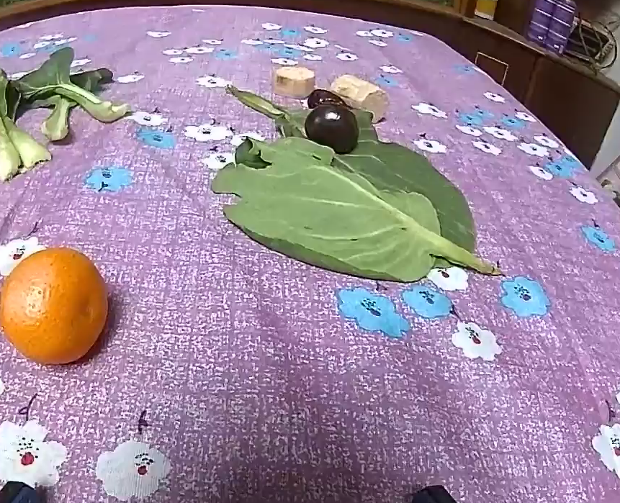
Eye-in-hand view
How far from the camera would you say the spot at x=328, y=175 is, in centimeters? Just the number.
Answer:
19.4
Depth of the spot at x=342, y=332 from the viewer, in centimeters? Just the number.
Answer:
14.8
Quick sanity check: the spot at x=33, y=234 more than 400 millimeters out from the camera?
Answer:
No
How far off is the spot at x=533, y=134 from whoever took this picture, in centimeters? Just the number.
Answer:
32.9
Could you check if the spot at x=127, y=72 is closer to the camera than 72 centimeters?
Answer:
Yes
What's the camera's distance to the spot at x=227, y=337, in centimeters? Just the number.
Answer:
13.9
